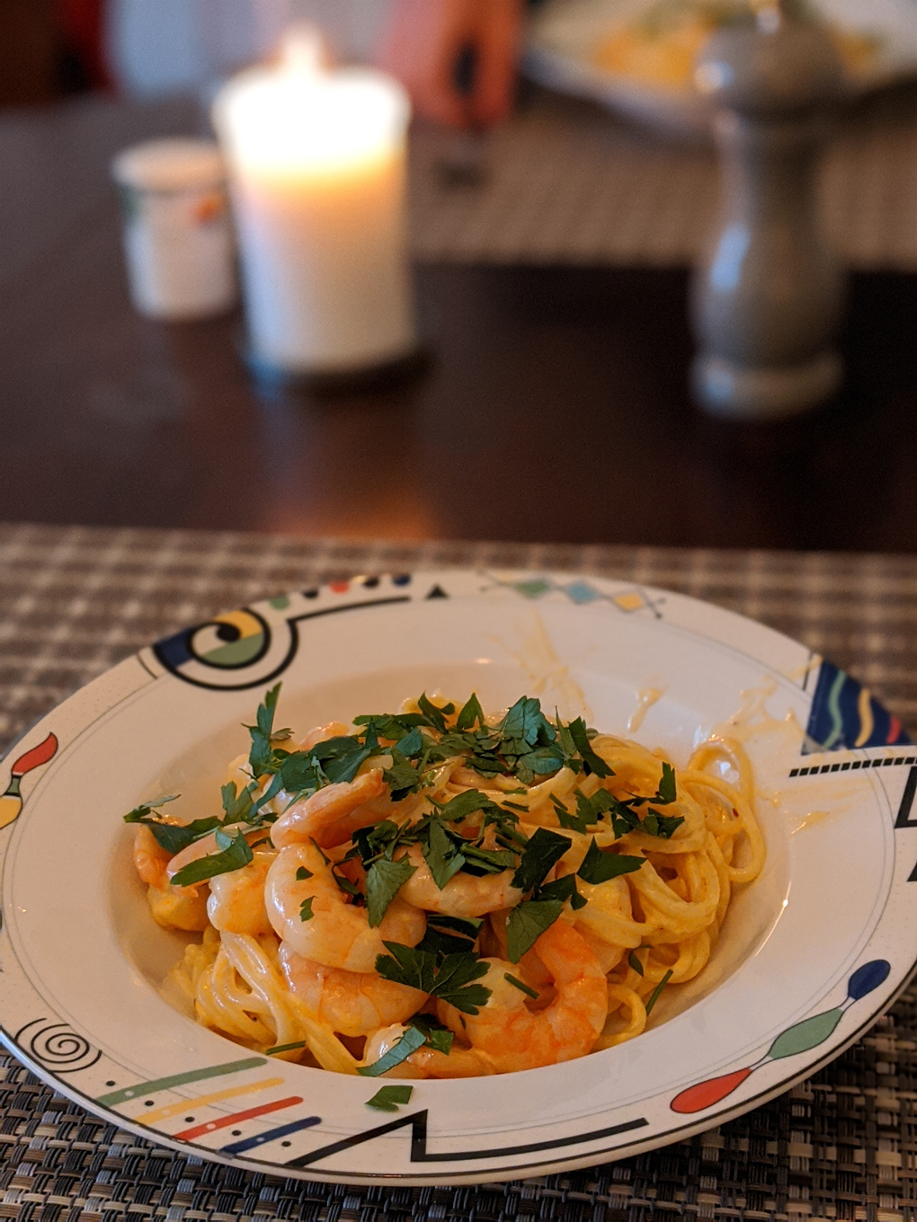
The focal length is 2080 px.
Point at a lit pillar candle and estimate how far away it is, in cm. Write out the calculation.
Pixel: (319, 213)
Endpoints: (299, 34), (336, 372)
Apparent span = √((336 − 299)² + (372 − 34)²) = 340 px
Physical span ≈ 15.5 cm
Depth = focal length × physical span / apparent span = 2080 × 15.5 / 340 = 94.8 cm
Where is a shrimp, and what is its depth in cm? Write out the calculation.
Pixel: (546, 1025)
Endpoints: (421, 1049), (600, 969)
Apparent span = √((600 − 421)² + (1049 − 969)²) = 196 px
Physical span ≈ 4.7 cm
Depth = focal length × physical span / apparent span = 2080 × 4.7 / 196 = 49.9 cm
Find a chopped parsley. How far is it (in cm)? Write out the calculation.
Pixel: (437, 974)
Endpoints: (378, 956), (489, 991)
Apparent span = √((489 − 378)² + (991 − 956)²) = 116 px
Physical span ≈ 2.8 cm
Depth = focal length × physical span / apparent span = 2080 × 2.8 / 116 = 50.2 cm
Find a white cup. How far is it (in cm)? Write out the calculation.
Pixel: (176, 229)
Endpoints: (164, 139), (190, 318)
Apparent span = √((190 − 164)² + (318 − 139)²) = 181 px
Physical span ≈ 9.0 cm
Depth = focal length × physical span / apparent span = 2080 × 9.0 / 181 = 103.4 cm
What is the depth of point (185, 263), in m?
1.041
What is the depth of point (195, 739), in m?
0.593
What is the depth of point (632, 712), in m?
0.612
